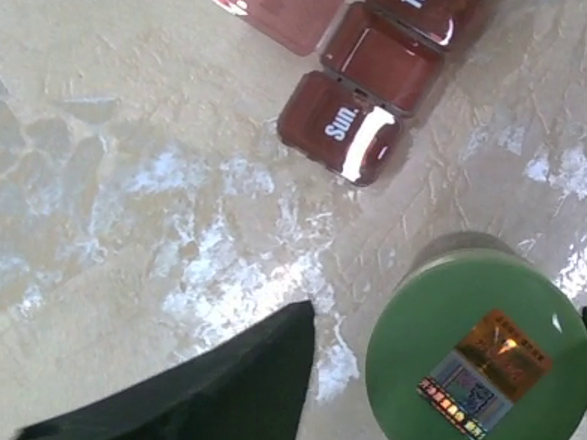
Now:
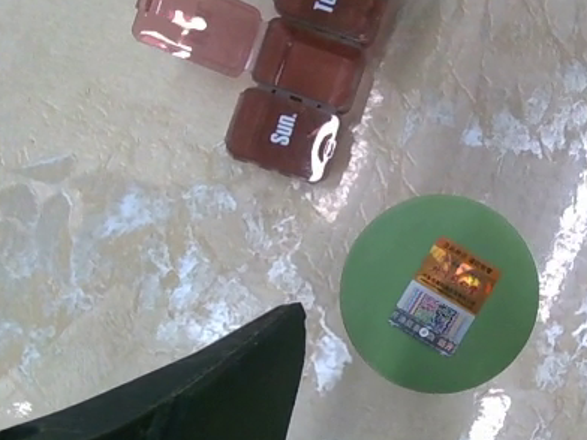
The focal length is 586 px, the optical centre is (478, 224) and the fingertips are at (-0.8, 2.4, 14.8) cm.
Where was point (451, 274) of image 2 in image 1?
[497, 351]
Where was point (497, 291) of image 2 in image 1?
[544, 382]
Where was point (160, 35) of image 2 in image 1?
out of view
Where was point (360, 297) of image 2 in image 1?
[392, 351]
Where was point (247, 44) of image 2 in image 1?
[323, 23]
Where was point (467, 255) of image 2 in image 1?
[520, 335]
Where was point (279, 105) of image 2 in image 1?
[341, 96]
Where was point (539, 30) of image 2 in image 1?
out of view
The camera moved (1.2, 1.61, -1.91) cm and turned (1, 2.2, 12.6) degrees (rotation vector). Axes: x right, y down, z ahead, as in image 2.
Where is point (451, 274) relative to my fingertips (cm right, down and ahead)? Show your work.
In image 1: (497, 351)
Lens distortion: small
Without the rotation = (497, 351) rotated by (-1, -2.2, -12.6) degrees = (503, 357)
Parallax in y = 357 - 274 = 83 px
Pixels from centre = 357 - 224 = 133 px
Depth = (focal length × move down - pixels from centre × move ahead) / parallax = (586 × 1.61 - 133 × (-1.91)) / 83 = (943.46 - (-254.03)) / 83 = 1197.49 / 83 = 14.4 cm
Right of the camera = (x - centre x) × depth / focal length = (451 - 478) × 14.4 / 586 = -0.7 cm
Down from the camera = (y - centre y) × depth / focal length = (274 - 224) × 14.4 / 586 = 1.2 cm
From the fingertips = (right, down, depth) - fingertips = (-0.7, 1.2, 14.4) - (-0.8, 2.4, 14.8) = (0.1, -1.2, -0.4) cm
Would the fingertips close on that exact spot? maybe
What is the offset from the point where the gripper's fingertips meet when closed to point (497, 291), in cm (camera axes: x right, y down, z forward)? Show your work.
In image 1: (544, 382)
Lens distortion: small
Without the rotation = (544, 382) rotated by (-1, -2.2, -12.6) degrees = (556, 376)
Parallax in y = 376 - 291 = 85 px
Pixels from centre = 376 - 224 = 152 px
Depth = (focal length × move down - pixels from centre × move ahead) / parallax = (586 × 1.61 - 152 × (-1.91)) / 85 = (943.46 - (-290.32)) / 85 = 1233.78 / 85 = 14.5 cm
Right of the camera = (x - centre x) × depth / focal length = (497 - 478) × 14.5 / 586 = 0.5 cm
Down from the camera = (y - centre y) × depth / focal length = (291 - 224) × 14.5 / 586 = 1.7 cm
From the fingertips = (right, down, depth) - fingertips = (0.5, 1.7, 14.5) - (-0.8, 2.4, 14.8) = (1.3, -0.7, -0.3) cm
Would the fingertips close on that exact spot? yes
